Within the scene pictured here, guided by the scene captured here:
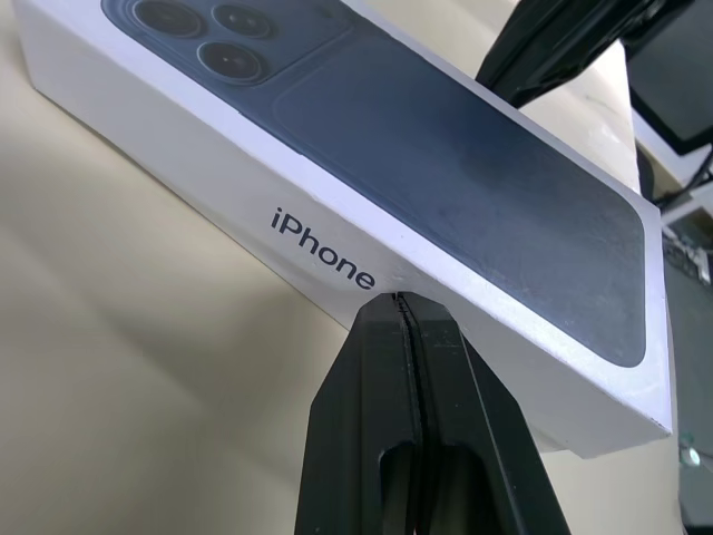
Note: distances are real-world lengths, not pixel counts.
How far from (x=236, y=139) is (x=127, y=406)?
0.199 ft

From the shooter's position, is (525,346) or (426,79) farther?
(426,79)

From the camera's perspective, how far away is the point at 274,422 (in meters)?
0.102

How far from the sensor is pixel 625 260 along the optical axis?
120 millimetres

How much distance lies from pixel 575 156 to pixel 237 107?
0.356ft

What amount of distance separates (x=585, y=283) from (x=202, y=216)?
0.100m

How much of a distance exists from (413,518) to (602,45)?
16.2 centimetres

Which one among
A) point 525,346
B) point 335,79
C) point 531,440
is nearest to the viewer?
point 531,440

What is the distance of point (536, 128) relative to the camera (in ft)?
0.469

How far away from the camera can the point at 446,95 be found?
0.134 meters

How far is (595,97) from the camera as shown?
1.124ft

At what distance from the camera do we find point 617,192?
142 millimetres

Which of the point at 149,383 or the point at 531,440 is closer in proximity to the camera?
the point at 531,440

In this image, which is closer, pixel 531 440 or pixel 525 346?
pixel 531 440

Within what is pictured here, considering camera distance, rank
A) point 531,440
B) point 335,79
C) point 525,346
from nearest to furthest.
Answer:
1. point 531,440
2. point 525,346
3. point 335,79

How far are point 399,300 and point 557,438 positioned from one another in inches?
2.10

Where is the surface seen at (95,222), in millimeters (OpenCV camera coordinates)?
(-64, -11, 106)

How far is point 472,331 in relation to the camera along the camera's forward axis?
9.6 cm

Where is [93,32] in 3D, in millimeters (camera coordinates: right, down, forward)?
(-60, -53, 98)

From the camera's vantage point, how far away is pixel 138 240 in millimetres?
109

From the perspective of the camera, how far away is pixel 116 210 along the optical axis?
0.360 ft

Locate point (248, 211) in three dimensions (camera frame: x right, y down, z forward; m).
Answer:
(-0.025, -0.013, 0.102)

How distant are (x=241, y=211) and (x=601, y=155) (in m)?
0.276
